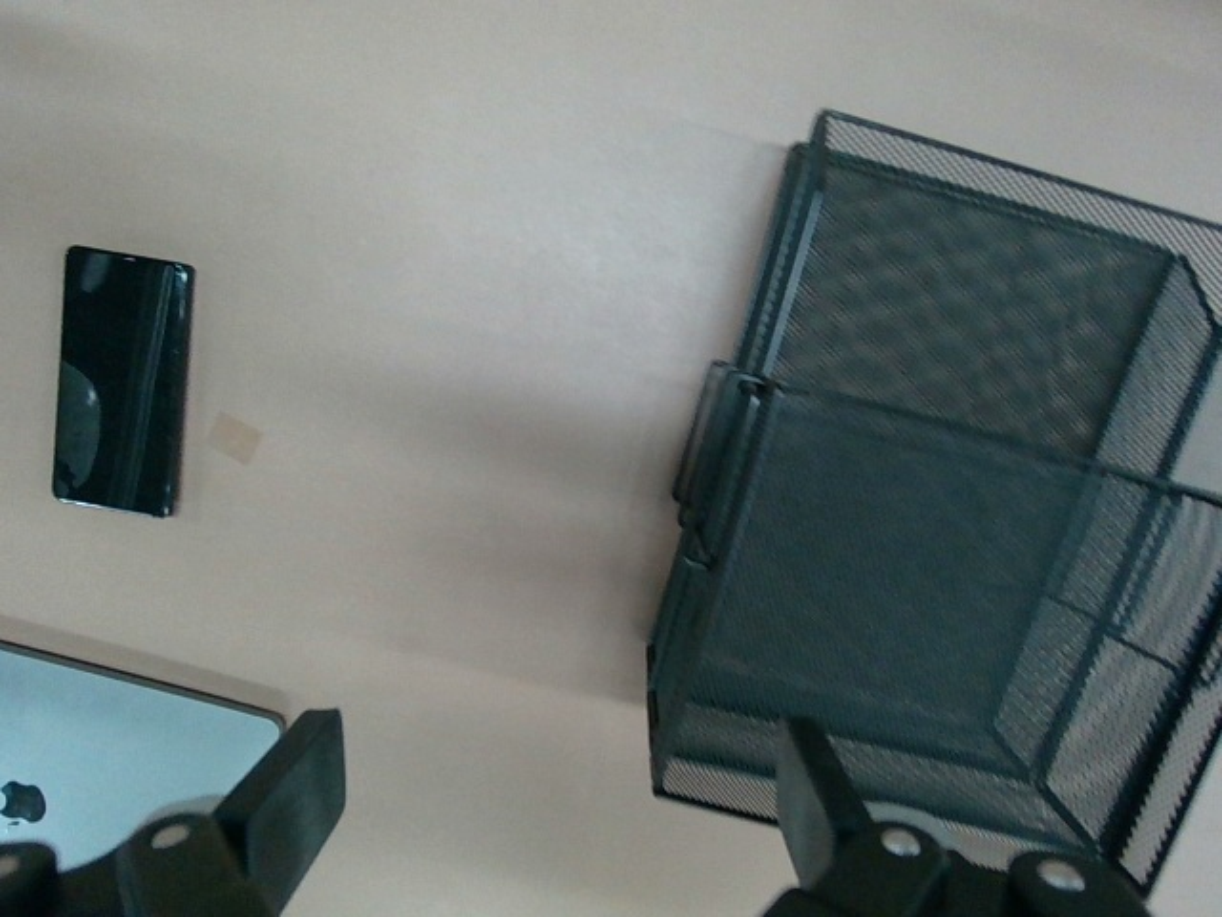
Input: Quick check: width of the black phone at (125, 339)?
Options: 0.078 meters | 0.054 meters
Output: 0.078 meters
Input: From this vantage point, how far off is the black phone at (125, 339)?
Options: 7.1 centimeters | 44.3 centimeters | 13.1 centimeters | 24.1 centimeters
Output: 44.3 centimeters
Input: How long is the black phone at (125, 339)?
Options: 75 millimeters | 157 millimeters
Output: 157 millimeters
